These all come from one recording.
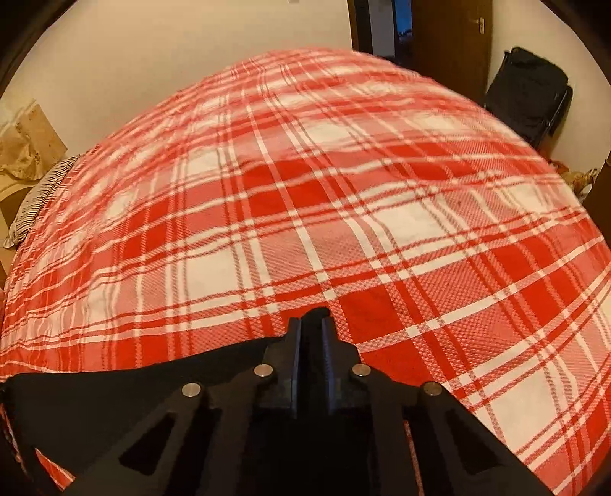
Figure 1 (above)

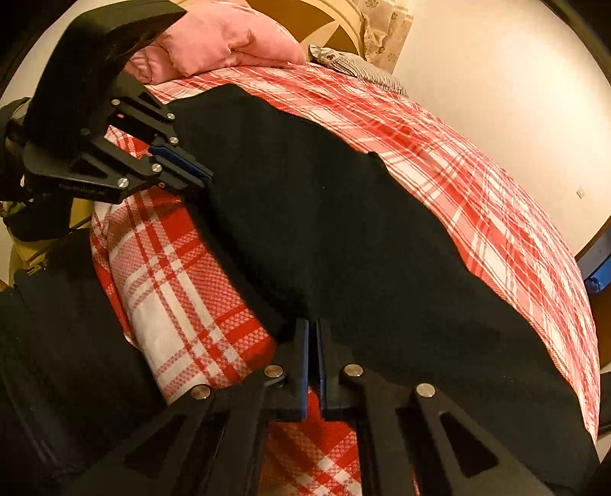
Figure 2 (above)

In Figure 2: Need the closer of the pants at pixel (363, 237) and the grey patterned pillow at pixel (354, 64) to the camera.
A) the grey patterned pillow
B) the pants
B) the pants
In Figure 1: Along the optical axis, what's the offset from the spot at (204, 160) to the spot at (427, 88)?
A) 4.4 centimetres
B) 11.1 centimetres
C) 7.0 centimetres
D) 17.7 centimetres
C) 7.0 centimetres
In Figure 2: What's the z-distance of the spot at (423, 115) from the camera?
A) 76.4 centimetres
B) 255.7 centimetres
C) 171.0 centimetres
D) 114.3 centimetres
A) 76.4 centimetres
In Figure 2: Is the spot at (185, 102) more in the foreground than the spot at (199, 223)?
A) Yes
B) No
B) No
